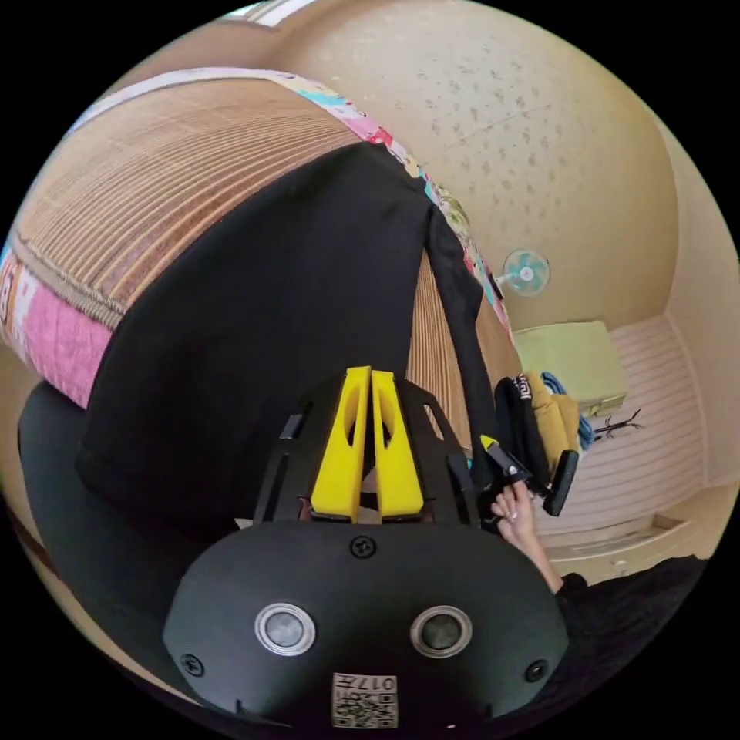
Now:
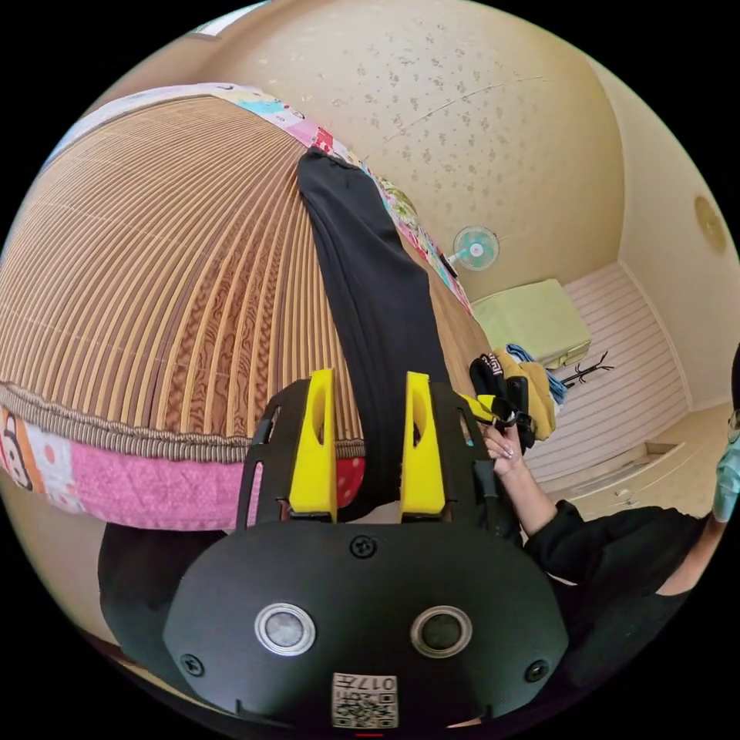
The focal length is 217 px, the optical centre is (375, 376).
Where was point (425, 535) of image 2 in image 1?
on the gripper
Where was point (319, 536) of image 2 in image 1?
on the gripper
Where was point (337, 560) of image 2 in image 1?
on the gripper
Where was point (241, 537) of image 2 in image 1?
on the gripper
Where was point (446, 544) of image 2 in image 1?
on the gripper
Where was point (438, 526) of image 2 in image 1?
on the gripper
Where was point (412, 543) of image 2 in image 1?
on the gripper
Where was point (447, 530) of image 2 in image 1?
on the gripper
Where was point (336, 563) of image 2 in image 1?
on the gripper
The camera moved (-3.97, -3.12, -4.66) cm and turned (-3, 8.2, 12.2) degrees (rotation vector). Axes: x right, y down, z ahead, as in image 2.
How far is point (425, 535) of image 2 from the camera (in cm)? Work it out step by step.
In image 1: it moves with the camera, so can't triangulate
Depth ≈ 4.7 cm
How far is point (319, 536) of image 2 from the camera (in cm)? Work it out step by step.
In image 1: it moves with the camera, so can't triangulate
Depth ≈ 4.6 cm
